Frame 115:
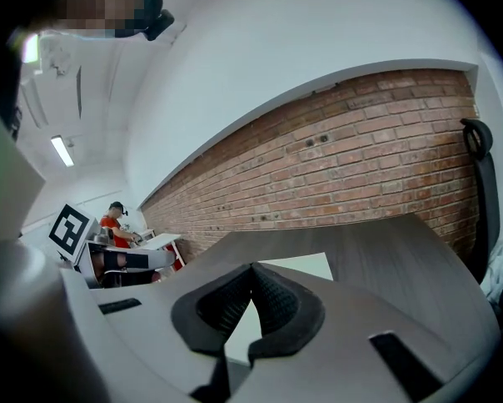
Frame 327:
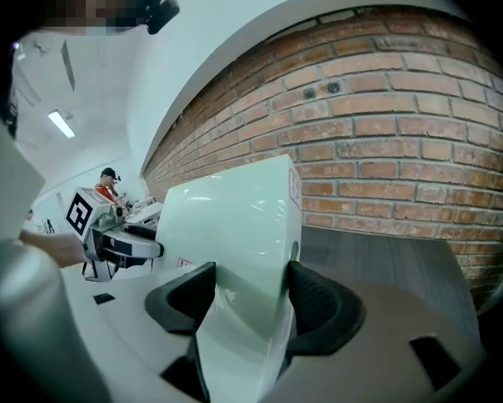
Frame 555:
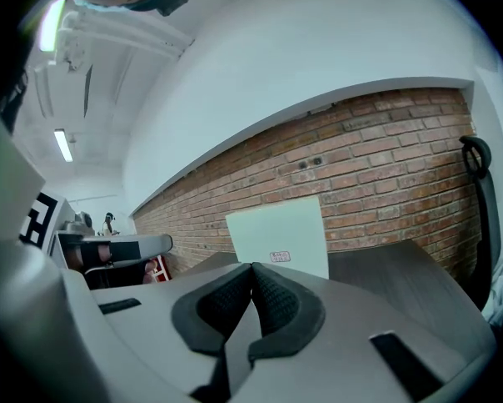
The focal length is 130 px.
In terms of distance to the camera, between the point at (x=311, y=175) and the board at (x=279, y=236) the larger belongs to the point at (x=311, y=175).
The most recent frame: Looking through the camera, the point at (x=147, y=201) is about 1627 mm away.
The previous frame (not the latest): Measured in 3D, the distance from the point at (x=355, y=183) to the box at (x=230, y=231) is 387 mm.
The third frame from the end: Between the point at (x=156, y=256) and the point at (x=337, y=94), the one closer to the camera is the point at (x=156, y=256).
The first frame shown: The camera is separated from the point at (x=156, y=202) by 1925 mm.
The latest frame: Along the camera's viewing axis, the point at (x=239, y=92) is 518 mm out.
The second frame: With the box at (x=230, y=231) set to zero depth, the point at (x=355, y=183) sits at 205 mm.
